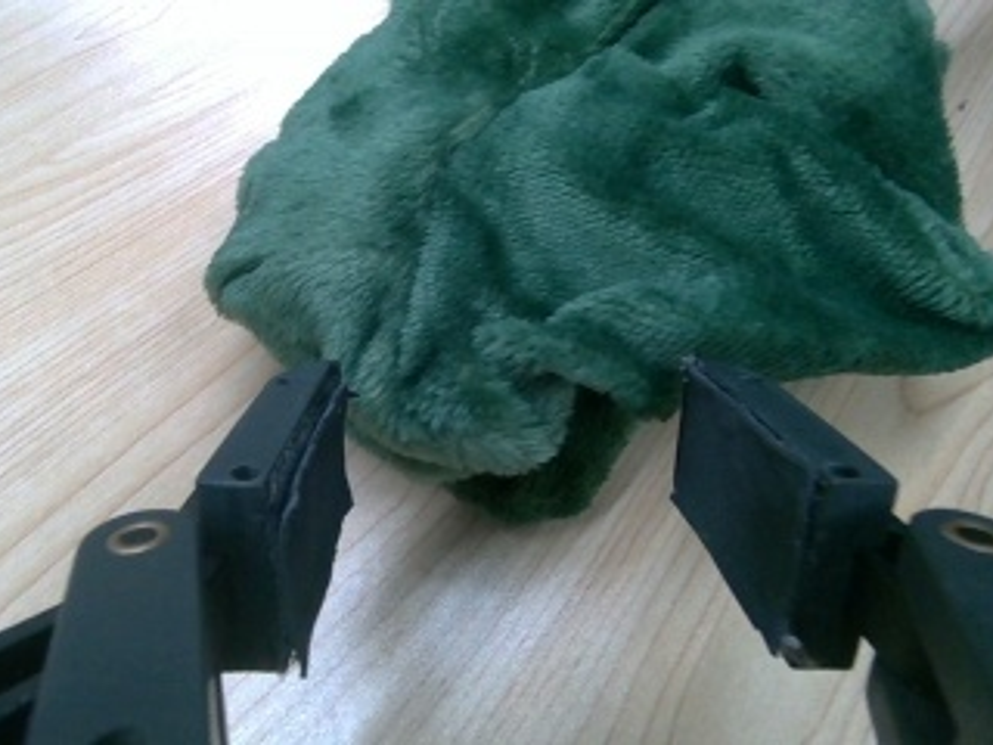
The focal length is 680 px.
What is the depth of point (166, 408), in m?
0.16
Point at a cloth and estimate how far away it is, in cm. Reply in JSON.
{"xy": [578, 190], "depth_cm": 11.8}
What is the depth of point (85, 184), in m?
0.20
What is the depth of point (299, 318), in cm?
12.0
